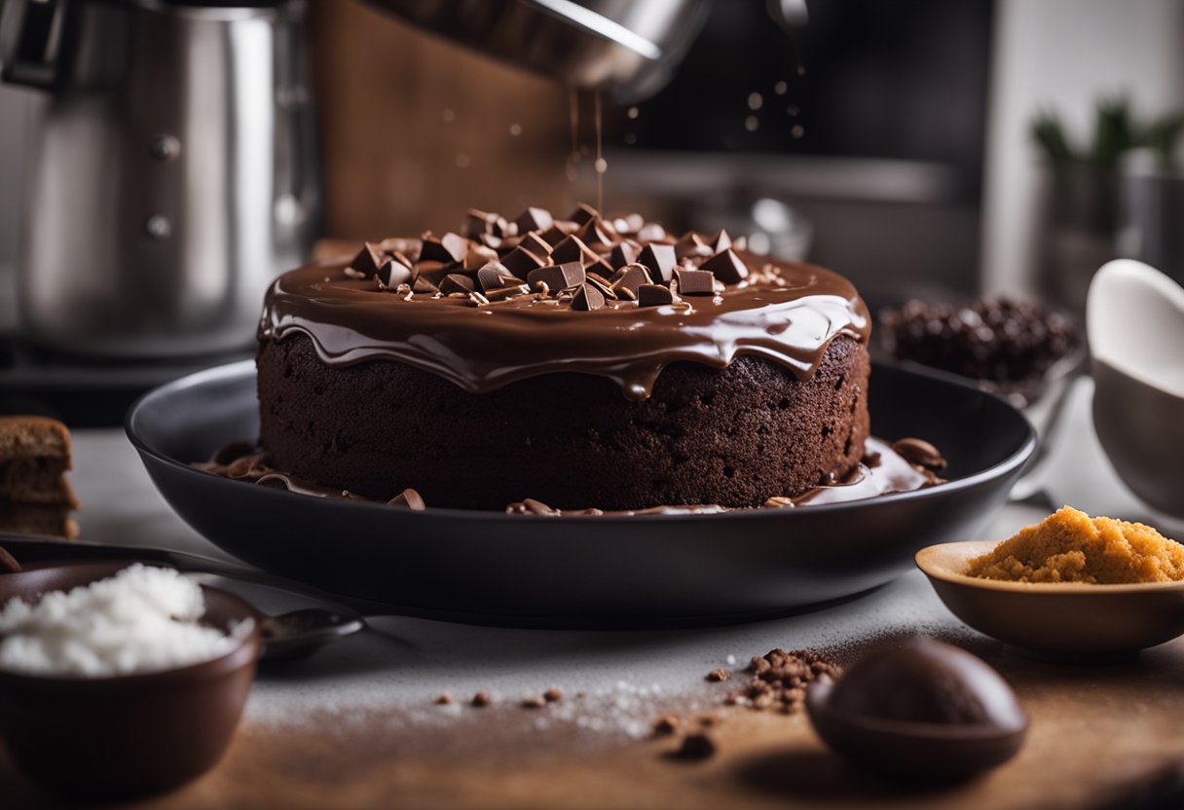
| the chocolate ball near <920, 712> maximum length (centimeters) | 6 |
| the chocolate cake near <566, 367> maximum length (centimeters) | 19 |
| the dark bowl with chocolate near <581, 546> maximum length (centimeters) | 24 |
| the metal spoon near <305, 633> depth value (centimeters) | 59 |
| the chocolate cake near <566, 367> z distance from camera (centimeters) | 62 |
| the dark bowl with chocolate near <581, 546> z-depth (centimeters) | 58 |
